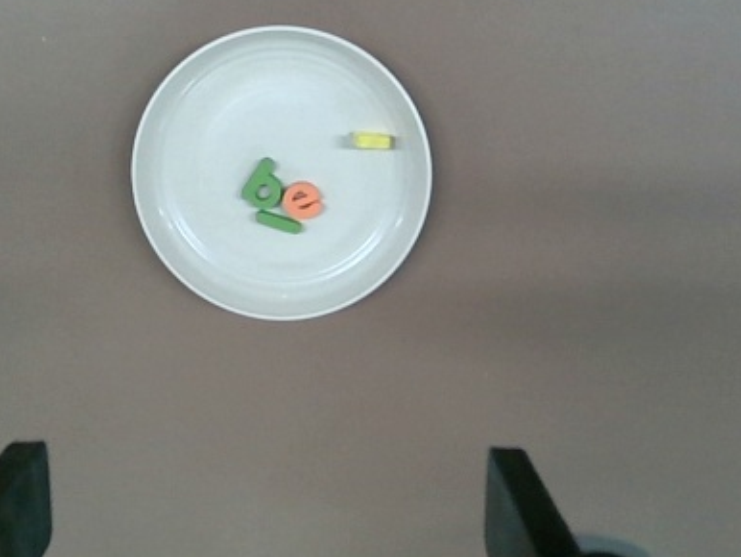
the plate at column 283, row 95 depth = 496 mm.
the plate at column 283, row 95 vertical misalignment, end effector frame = 86 mm up.
